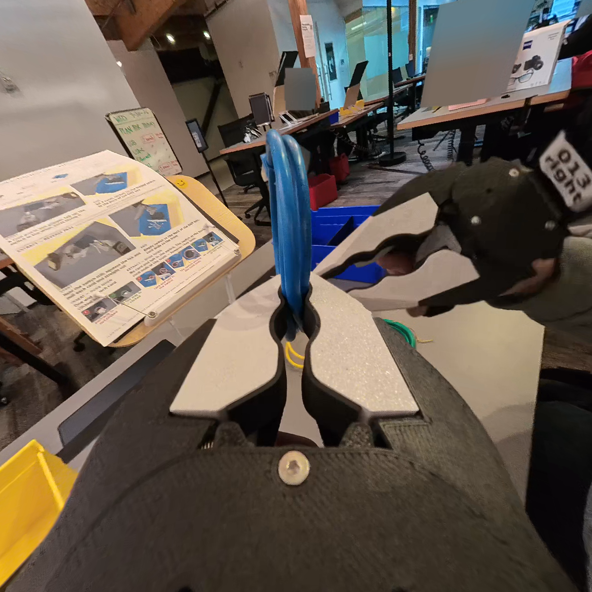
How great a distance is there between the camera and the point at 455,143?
10.297ft

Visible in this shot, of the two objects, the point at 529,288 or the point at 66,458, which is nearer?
the point at 529,288

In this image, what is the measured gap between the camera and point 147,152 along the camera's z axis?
1306 millimetres

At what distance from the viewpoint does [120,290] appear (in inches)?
15.89

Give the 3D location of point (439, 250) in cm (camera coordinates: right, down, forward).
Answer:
(9.2, -2.9, 16.0)

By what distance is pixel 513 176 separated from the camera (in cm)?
16.0

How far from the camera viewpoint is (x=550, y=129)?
68.06 inches

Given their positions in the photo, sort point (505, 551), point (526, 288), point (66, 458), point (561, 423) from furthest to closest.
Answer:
point (66, 458), point (561, 423), point (526, 288), point (505, 551)

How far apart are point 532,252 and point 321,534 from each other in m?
0.19

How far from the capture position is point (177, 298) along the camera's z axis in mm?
414

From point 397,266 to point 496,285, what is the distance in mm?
69

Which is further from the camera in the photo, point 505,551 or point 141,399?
point 141,399

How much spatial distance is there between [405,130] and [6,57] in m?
5.88

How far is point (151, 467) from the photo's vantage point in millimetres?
52

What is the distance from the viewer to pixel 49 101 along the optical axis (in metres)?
3.13

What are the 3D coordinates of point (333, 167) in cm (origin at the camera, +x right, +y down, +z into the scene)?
(52.7, -178.8, 346.7)

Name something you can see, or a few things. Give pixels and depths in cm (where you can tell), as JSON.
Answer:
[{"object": "stand", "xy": [242, 232], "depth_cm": 53.7}, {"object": "grey table", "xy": [464, 368], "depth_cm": 37.3}, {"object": "yellow cord", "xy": [296, 364]}, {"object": "green cord", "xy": [402, 333]}, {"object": "blue bin", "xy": [339, 224]}, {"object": "coiled blue ethernet cord", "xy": [288, 208]}]

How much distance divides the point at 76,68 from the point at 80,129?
2.385ft
